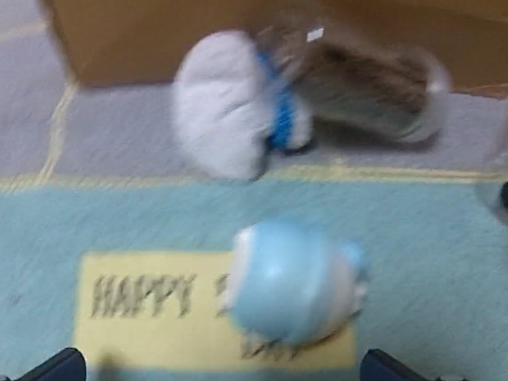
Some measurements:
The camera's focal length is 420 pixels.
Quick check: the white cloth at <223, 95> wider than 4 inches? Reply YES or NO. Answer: NO
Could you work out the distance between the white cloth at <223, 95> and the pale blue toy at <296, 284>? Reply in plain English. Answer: Going straight from the white cloth at <223, 95> to the pale blue toy at <296, 284> covers 3.9 inches.
